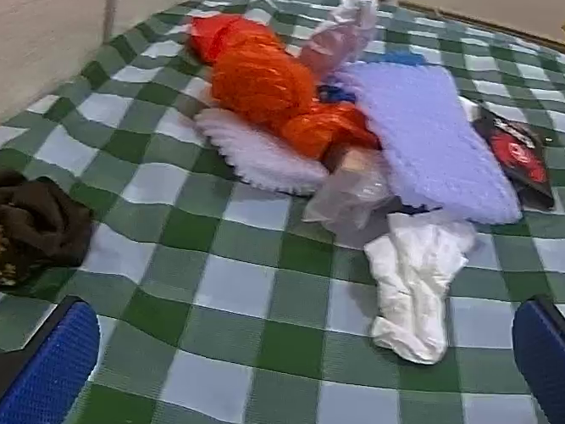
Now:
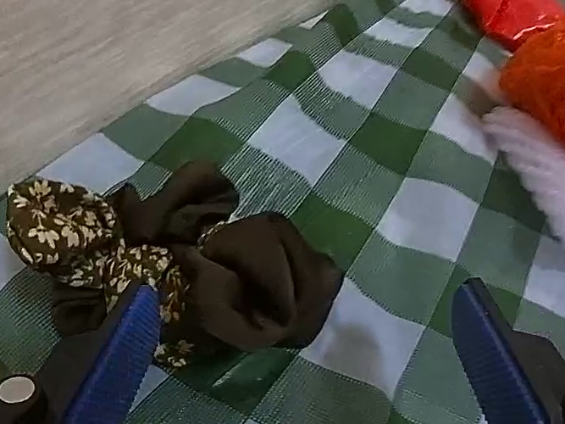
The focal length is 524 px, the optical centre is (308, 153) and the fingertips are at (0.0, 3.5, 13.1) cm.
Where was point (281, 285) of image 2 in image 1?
[51, 213]
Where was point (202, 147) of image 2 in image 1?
[7, 164]
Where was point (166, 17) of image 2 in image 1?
out of view
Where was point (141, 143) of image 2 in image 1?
out of view
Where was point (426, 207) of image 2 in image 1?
[153, 178]
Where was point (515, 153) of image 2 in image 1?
[213, 134]
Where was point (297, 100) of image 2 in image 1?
[64, 128]
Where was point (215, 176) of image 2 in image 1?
[17, 173]
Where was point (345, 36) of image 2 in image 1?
[96, 83]
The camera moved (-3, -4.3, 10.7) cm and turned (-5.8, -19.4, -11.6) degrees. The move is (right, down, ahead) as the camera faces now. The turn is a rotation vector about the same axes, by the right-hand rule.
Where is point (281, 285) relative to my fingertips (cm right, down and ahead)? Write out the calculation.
Same point in image 1: (51, 213)
Lens distortion: large, but it has little effect on this depth
Without the rotation = (51, 213) rotated by (5.8, 19.4, 11.6) degrees = (245, 126)
Disparity in y = 126 − 285 = -159 px
Pixels from centre = 126 − 153 = -27 px
Depth = (focal length × move down − pixels from centre × move ahead) ÷ disparity = (524 × (-4.3) − (-27) × 10.7) ÷ (-159) = (-2253.2 − (-288.9)) ÷ (-159) = -1964.3 ÷ (-159) = 12.4 cm
Right of the camera = (x − centre x) × depth ÷ focal length = (281 − 308) × 12.4 ÷ 524 = -0.6 cm
Down from the camera = (y − centre y) × depth ÷ focal length = (285 − 153) × 12.4 ÷ 524 = 3.1 cm
From the fingertips = (right, down, depth) − fingertips = (-0.6, 3.1, 12.4) − (0.0, 3.5, 13.1) = (-0.6, -0.4, -0.7) cm
Would closing now pinch that exact spot? yes
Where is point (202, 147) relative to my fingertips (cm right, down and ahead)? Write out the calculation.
Same point in image 1: (7, 164)
Lens distortion: too large to triangulate
Depth by eye ≈ 18.0 cm
Right of the camera = (x − centre x) × depth ÷ focal length = (202 − 308) × 18.0 ÷ 524 = -3.6 cm
Down from the camera = (y − centre y) × depth ÷ focal length = (147 − 153) × 18.0 ÷ 524 = -0.2 cm
From the fingertips = (right, down, depth) − fingertips = (-3.6, -0.2, 18.0) − (0.0, 3.5, 13.1) = (-3.6, -3.7, 4.9) cm
Would closing now pinch that exact spot? no
